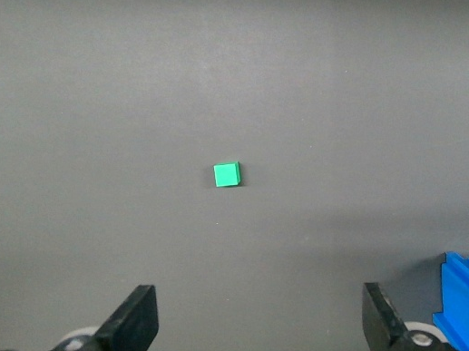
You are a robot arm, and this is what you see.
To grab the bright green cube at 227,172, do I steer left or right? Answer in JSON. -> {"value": "left"}
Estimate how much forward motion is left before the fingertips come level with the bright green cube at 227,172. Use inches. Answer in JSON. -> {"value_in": 16.9}
